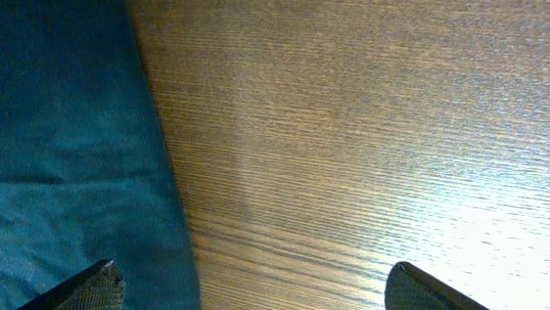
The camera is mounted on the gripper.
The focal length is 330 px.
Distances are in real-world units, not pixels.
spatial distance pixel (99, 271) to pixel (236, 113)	12.3 centimetres
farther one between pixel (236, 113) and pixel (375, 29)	Pixel (236, 113)
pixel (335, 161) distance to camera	18.4 centimetres
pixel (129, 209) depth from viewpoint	20.4 centimetres
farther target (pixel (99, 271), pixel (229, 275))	Pixel (229, 275)
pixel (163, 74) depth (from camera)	19.1 centimetres
